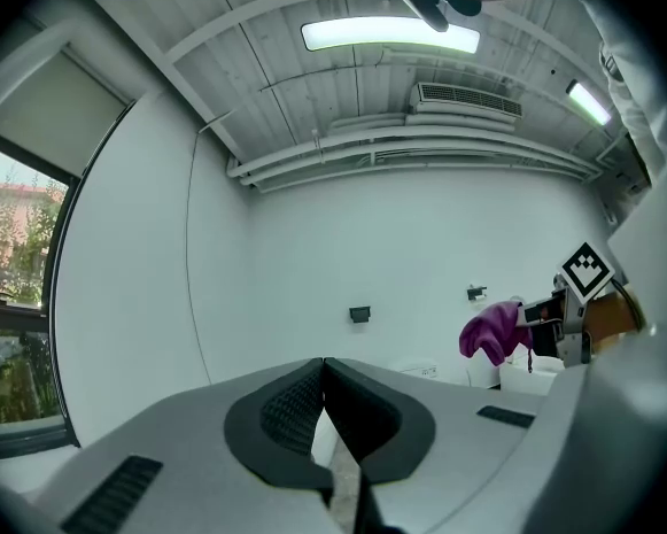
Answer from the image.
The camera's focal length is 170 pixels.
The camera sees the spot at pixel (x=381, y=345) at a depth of 1.49 m.
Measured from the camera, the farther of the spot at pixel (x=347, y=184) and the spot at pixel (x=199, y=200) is the spot at pixel (x=347, y=184).
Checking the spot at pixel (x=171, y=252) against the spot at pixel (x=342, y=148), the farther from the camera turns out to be the spot at pixel (x=342, y=148).
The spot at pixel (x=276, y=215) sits 1.90 m from the camera.
